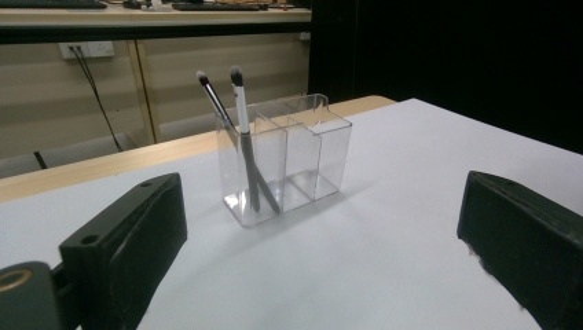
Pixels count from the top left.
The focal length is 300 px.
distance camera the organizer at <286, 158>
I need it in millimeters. Roughly 272 millimeters from the viewpoint.
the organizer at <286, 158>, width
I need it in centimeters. Looks like 14.0 centimeters.
